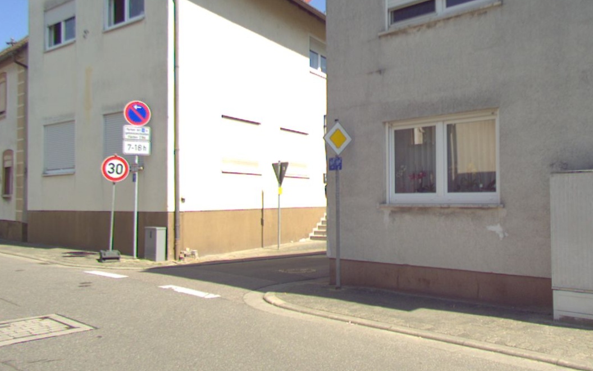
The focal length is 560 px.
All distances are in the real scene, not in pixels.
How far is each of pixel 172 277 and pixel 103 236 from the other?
5598 millimetres

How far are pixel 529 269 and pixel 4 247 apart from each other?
658 inches

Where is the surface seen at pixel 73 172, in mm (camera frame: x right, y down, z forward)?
(-6360, -381, 17257)

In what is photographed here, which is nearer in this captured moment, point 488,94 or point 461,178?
point 488,94

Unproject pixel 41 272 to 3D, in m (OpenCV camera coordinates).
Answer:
(-5.06, 1.70, 12.12)

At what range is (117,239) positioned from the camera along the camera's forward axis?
15.5 meters

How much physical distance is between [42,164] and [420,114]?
46.1ft

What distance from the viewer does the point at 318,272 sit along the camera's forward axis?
11.8 meters

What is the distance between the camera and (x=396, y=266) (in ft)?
28.2

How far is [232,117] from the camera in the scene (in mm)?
16212

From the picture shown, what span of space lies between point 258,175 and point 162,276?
21.6ft

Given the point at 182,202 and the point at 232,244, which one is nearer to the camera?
the point at 182,202

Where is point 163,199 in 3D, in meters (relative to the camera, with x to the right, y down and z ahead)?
(-3.13, 0.32, 14.05)

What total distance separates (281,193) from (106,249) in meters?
4.89

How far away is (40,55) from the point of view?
61.5 ft

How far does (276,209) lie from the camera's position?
1812 centimetres

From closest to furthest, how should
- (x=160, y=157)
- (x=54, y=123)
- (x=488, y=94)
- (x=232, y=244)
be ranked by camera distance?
(x=488, y=94), (x=160, y=157), (x=232, y=244), (x=54, y=123)

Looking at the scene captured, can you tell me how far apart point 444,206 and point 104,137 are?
11078 millimetres

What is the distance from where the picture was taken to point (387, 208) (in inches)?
342

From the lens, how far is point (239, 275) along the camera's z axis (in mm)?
11345

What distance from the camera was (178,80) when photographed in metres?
14.3

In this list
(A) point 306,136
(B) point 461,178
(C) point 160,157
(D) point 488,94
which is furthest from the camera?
(A) point 306,136

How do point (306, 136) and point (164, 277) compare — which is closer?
point (164, 277)
